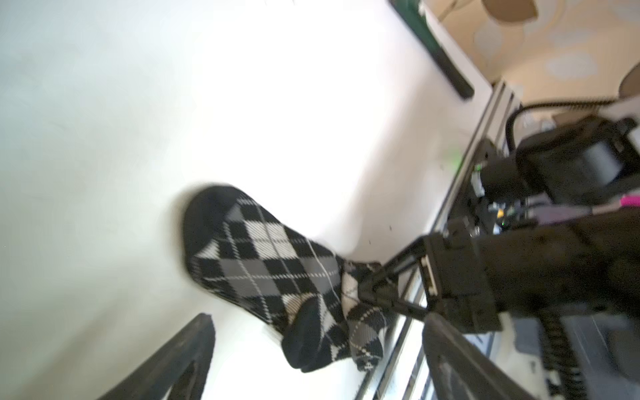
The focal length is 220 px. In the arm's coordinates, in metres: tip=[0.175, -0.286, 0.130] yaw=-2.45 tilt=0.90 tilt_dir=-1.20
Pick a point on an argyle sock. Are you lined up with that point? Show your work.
Argyle sock: pixel (250, 259)
Spot straight below the gripper: (270, 312)
Offset right in the picture ≈ -0.022 m
Offset up in the picture ≈ 0.040 m
Picture right, in the arm's axes = (cos(yaw), sin(yaw)) = (cos(-2.45), sin(-2.45)) = (-0.770, -0.638)
Picture up, in the arm's axes = (-sin(yaw), cos(yaw)) = (0.638, -0.770)
Move = offset right × picture right + offset up × picture up = -0.022 × (-0.770, -0.638) + 0.040 × (0.638, -0.770) = (0.042, -0.017) m
New position = tip + move = (0.175, -0.286) + (0.042, -0.017) = (0.217, -0.303) m
Length of the move = √(0.042² + (-0.017)²) = 0.045 m
Lined up (within 0.02 m)? 0.045 ≥ 0.02, so no
